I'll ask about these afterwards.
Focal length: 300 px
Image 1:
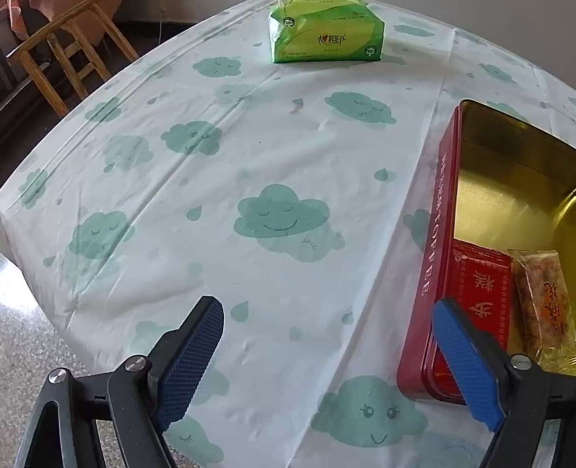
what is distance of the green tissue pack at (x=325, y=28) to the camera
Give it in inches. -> 11.4
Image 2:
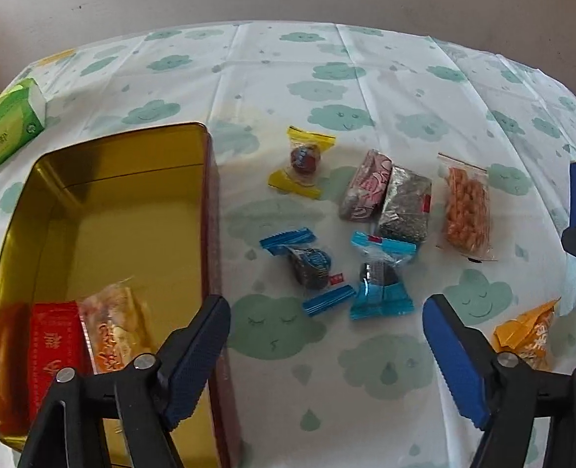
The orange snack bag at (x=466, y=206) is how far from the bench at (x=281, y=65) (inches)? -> 11.1
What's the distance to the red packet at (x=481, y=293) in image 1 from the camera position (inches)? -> 6.5
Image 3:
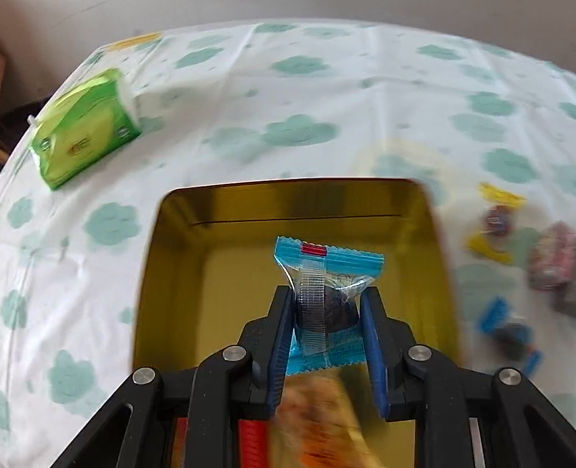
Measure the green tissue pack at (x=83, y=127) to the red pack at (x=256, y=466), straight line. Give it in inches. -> 13.1
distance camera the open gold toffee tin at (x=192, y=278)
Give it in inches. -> 8.6
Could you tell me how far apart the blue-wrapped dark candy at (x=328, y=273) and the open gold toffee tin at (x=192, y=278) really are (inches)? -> 5.4
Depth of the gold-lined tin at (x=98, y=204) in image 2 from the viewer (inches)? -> 9.3
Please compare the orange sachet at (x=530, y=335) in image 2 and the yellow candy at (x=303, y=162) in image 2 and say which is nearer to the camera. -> orange sachet
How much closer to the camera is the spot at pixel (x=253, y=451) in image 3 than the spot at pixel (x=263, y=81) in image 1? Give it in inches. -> 6.2
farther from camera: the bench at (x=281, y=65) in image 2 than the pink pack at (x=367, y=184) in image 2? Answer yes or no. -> Yes
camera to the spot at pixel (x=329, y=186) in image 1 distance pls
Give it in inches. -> 9.0
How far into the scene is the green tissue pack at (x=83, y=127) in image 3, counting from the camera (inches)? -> 10.0
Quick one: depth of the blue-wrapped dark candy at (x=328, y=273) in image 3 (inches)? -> 4.5
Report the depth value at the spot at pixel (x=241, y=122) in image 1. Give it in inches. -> 10.6
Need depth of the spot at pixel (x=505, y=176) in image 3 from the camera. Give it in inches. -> 9.0
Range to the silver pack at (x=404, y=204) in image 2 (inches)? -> 8.1
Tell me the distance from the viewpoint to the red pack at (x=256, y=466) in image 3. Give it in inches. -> 5.6
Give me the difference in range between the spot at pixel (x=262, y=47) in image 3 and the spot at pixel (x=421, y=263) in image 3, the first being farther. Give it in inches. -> 6.7
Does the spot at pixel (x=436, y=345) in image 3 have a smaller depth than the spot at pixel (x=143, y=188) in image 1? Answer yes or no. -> Yes
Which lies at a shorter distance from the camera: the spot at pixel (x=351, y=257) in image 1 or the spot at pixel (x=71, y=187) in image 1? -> spot at pixel (x=351, y=257) in image 1
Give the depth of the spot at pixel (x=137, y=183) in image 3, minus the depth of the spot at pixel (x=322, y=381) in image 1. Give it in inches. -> 4.1
